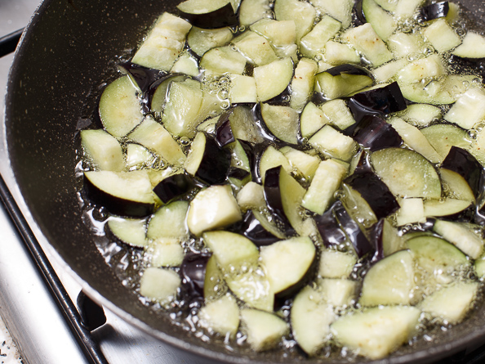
* **grip width for the diced eggplant @ x=375, y=330:** 1 inch
* **the diced eggplant @ x=375, y=330/the eggplant piece @ x=120, y=191 farther from lens:** the eggplant piece
